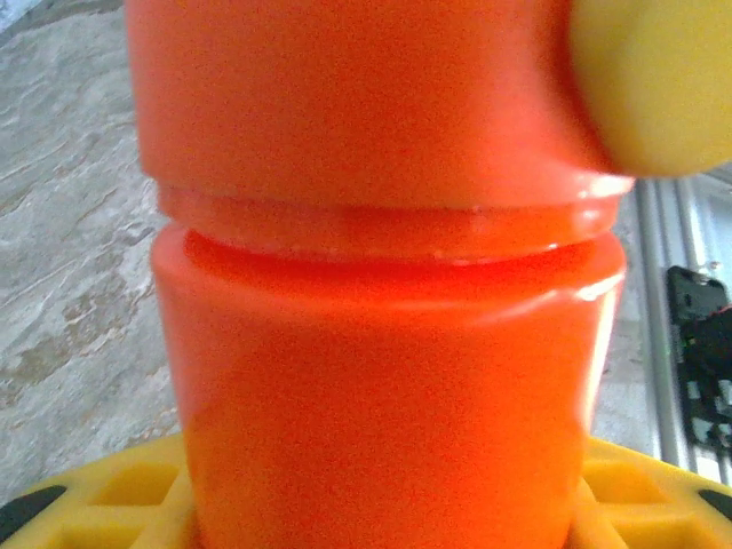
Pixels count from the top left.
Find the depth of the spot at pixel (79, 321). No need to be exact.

It's roughly 0.33 m from the lens.

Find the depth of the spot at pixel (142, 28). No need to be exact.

It's roughly 0.04 m from the lens.

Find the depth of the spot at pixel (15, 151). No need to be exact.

It's roughly 0.39 m from the lens.

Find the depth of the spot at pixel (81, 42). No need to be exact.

It's roughly 0.47 m from the lens.

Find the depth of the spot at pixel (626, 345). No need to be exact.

It's roughly 0.45 m from the lens.

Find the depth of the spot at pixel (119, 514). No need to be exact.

It's roughly 0.06 m from the lens.

